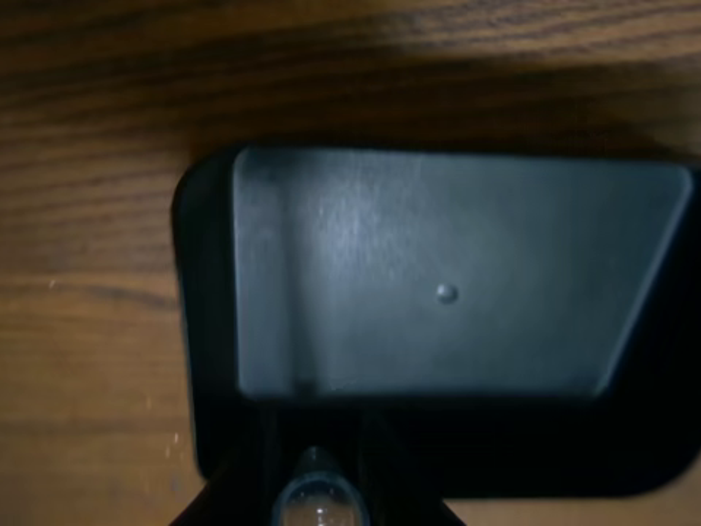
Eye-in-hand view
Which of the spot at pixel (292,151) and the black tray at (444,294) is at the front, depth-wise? The spot at pixel (292,151).
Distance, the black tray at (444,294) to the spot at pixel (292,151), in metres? 0.080 metres.
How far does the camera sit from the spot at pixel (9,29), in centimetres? 13.0 centimetres.
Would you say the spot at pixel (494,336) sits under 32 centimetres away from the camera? Yes.
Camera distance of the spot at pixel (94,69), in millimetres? 137 millimetres.
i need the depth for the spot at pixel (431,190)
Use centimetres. 16.6 centimetres.
